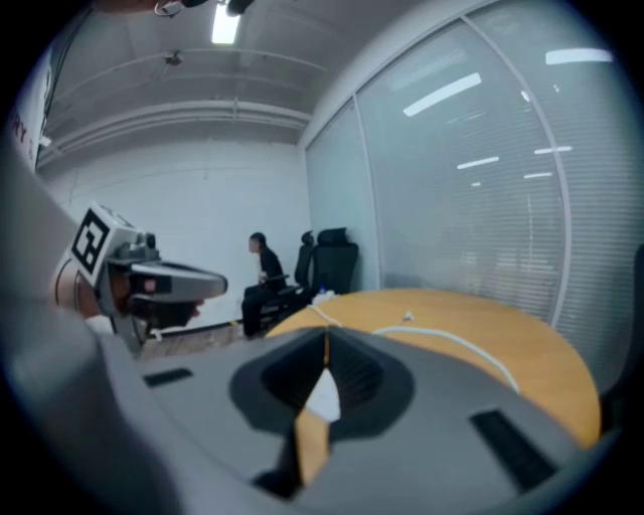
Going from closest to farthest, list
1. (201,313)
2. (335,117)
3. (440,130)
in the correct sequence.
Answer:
(440,130) → (335,117) → (201,313)

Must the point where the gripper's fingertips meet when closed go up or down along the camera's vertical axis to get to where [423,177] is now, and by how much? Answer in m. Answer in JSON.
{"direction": "up", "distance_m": 0.485}

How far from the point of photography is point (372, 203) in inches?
42.12

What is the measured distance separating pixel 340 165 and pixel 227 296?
6.605 feet

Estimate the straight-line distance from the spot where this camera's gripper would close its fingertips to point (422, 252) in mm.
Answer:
910

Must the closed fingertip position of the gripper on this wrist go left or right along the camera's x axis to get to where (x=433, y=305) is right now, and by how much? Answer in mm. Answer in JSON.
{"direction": "right", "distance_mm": 478}

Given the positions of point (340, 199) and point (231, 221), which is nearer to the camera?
point (340, 199)

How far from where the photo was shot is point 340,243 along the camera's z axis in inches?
53.25

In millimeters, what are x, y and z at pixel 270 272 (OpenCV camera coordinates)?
(-568, 190, 1473)

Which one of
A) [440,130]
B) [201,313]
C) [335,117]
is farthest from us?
[201,313]

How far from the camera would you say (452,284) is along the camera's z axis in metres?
0.67

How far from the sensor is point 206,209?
5.069ft

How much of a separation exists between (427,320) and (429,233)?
0.51 meters

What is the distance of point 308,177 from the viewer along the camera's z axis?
1.89 meters

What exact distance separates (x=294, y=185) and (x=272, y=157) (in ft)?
1.72

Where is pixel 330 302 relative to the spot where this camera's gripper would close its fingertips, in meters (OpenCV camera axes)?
(0.028, 0.192, 0.630)

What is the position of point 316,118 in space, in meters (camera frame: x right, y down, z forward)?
(-0.122, -1.676, 1.504)

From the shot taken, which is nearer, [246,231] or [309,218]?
[246,231]

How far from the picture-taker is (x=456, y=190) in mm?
583

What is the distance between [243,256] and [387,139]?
1.94 m

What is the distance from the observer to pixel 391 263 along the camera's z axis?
3.337 ft

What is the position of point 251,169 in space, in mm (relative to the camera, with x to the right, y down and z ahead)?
(-1009, -1127, 1758)

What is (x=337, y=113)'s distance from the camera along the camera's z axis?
3.937 ft

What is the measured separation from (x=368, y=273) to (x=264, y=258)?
1.05m

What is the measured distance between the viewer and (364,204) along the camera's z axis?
1.16 metres

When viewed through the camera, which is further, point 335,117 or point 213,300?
point 213,300

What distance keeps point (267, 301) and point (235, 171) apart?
168.5 cm
